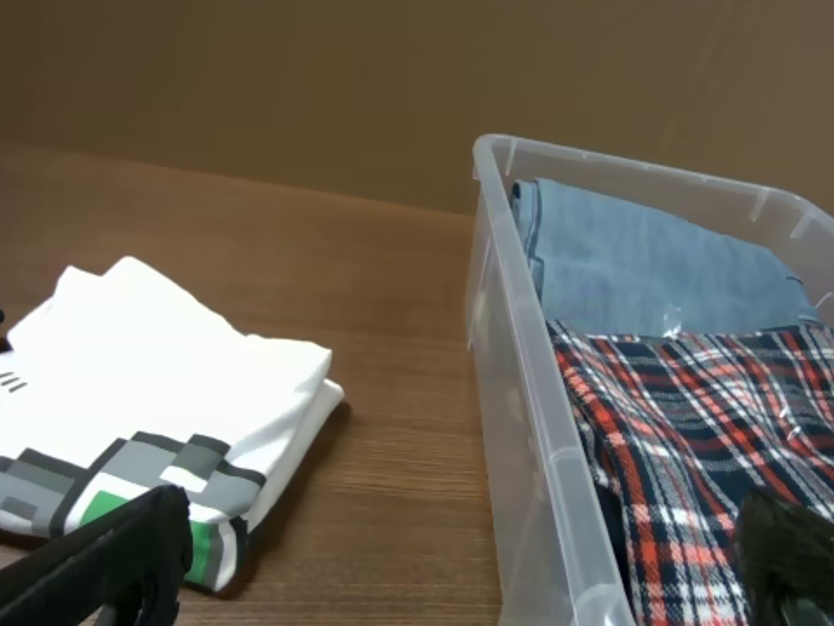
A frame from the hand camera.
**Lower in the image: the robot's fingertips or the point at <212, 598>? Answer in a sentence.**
The point at <212, 598> is lower in the image.

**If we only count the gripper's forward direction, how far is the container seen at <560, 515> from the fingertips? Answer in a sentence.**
The along-axis distance from the fingertips to the container works out to 3.7 cm.

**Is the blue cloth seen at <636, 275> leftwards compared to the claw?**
no

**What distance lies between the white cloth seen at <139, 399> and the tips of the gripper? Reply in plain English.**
Straight-line range from the fingertips to the white cloth seen at <139, 399>: 24.0 cm.

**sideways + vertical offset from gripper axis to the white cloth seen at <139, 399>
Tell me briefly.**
Go 16.0 cm to the left and 8.6 cm down.

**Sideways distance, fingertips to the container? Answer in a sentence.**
The side offset from the fingertips to the container works out to 2.5 cm to the right.

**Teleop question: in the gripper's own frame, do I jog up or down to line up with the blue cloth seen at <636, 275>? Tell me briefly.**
Move the gripper down.

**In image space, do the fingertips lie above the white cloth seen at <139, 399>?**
No.

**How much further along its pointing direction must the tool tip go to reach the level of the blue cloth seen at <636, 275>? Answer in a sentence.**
Projected onto the approach axis, the distance from the fingertips to the blue cloth seen at <636, 275> comes to 27.8 cm.

